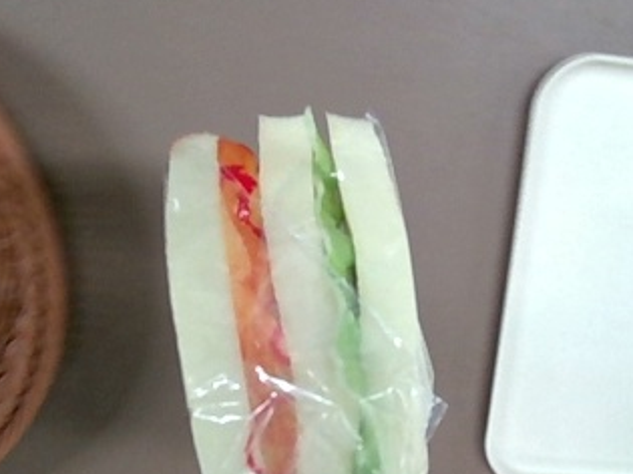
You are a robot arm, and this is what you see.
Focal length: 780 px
- more remote of the spot at x=304, y=456 and the spot at x=294, y=185: The spot at x=294, y=185.
- d(the spot at x=503, y=412, the spot at x=151, y=468): 22.5 centimeters.
- depth at the spot at x=199, y=129: 45.7 centimeters.
- depth to the spot at x=503, y=412: 47.2 centimeters.
- lens-to-spot at x=151, y=468 distance: 49.9 centimeters.
- depth reading for the spot at x=304, y=147: 14.8 centimeters.
